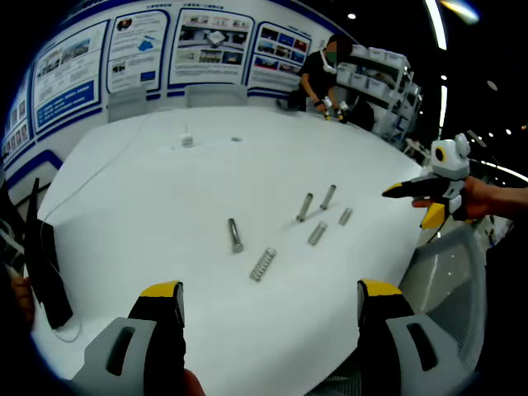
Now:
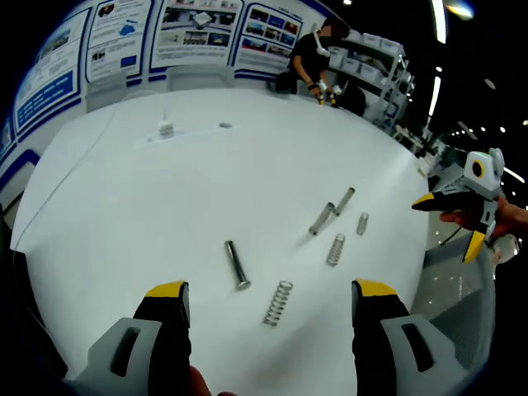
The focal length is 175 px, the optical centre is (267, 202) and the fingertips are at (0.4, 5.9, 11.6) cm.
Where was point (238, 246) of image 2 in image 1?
[238, 222]
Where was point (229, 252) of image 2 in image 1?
[230, 226]
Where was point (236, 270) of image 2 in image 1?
[234, 237]
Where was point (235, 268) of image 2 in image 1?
[233, 235]
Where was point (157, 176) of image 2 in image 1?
[180, 175]
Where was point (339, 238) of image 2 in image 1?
[321, 226]
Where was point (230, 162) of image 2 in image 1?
[239, 167]
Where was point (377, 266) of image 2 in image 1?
[356, 251]
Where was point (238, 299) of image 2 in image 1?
[233, 259]
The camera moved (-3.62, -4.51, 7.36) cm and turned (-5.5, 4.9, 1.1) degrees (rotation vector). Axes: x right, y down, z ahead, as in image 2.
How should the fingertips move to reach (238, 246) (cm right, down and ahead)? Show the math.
Same point in image 1: (238, 222)
Lens distortion: small
Corrected for the turn = (238, 222) rotated by (5.5, -4.9, -1.1) degrees = (223, 206)
Parallax in y = 206 − 246 = -40 px
Pixels from centre = 206 − 202 = 4 px
Depth = (focal length × move down − pixels from centre × move ahead) / parallax = (175 × (-4.51) − 4 × 7.36) / (-40) = (-789.25 − 29.44) / (-40) = -818.69 / (-40) = 20.5 cm
Right of the camera ≈ -3.5 cm
Down from the camera ≈ 5.3 cm
From the fingertips = (right, down, depth) − fingertips = (-3.5, 5.3, 20.5) − (0.4, 5.9, 11.6) = (-3.9, -0.6, 8.9) cm
Between the fingers? no
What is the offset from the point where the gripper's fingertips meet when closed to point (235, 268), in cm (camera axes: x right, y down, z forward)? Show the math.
Same point in image 1: (233, 235)
Lens distortion: small
Corrected for the turn = (233, 235) rotated by (5.5, -4.9, -1.1) degrees = (218, 219)
Parallax in y = 219 − 268 = -49 px
Pixels from centre = 219 − 202 = 17 px
Depth = (focal length × move down − pixels from centre × move ahead) / parallax = (175 × (-4.51) − 17 × 7.36) / (-49) = (-789.25 − 125.12) / (-49) = -914.37 / (-49) = 18.7 cm
Right of the camera ≈ -3.7 cm
Down from the camera ≈ 7.6 cm
From the fingertips = (right, down, depth) − fingertips = (-3.7, 7.6, 18.7) − (0.4, 5.9, 11.6) = (-4.1, 1.7, 7.1) cm
Between the fingers? no
